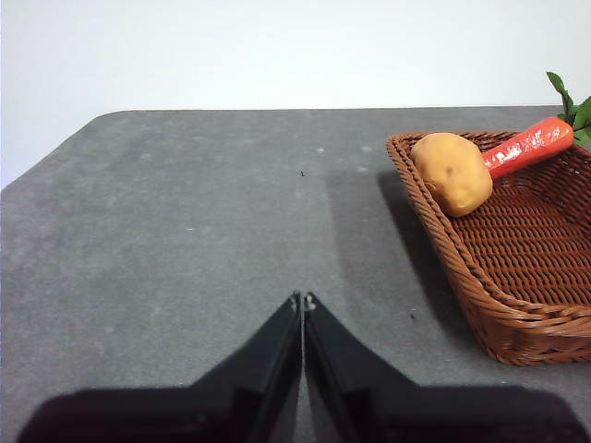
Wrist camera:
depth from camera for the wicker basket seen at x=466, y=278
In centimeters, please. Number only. 24.2
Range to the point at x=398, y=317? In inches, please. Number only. 11.8
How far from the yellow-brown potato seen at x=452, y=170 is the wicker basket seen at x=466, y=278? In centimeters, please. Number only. 15.6
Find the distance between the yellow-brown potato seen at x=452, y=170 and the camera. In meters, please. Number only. 0.372
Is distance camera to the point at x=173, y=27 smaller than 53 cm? No.
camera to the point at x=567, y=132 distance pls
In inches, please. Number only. 16.1
